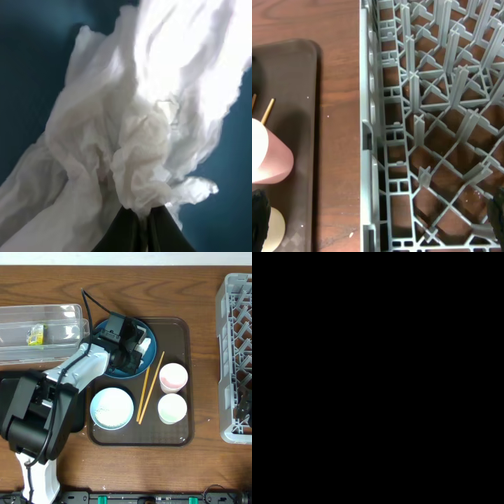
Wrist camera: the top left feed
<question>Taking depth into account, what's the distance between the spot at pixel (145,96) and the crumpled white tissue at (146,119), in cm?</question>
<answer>0.9cm</answer>
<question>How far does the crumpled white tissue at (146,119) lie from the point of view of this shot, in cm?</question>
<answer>8.5cm</answer>
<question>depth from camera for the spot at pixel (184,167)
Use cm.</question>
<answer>9.7cm</answer>
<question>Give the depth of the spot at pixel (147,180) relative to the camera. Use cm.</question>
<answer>8.2cm</answer>
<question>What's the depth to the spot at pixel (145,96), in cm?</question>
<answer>8.6cm</answer>
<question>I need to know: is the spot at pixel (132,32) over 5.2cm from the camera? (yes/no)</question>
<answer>Yes</answer>
